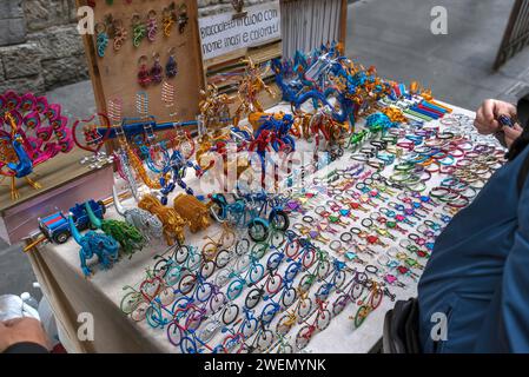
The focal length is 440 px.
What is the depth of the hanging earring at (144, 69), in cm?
239.5
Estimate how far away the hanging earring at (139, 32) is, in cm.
228.5
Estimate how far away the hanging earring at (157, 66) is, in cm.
244.9
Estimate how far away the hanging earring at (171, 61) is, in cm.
251.8
